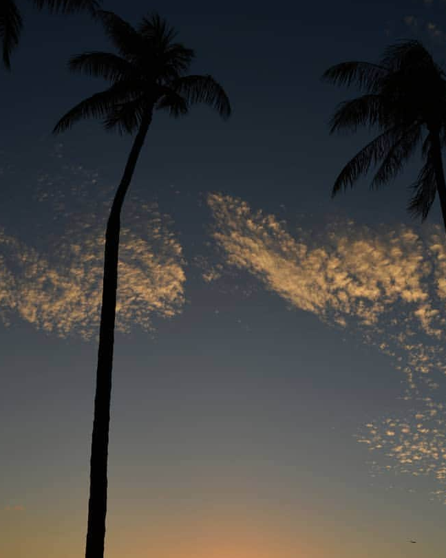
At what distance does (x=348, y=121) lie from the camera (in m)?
24.9

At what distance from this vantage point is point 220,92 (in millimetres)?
24737

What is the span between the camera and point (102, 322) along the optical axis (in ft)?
67.1

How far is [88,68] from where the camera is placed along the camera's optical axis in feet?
78.7

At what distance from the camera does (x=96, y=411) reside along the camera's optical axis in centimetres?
1930

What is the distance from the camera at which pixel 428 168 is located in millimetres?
24777

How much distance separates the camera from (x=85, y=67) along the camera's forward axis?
24.0 metres

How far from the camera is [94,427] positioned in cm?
1899

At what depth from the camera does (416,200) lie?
25.6 metres

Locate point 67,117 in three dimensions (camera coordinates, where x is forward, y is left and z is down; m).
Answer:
(23.88, 5.08, -5.27)
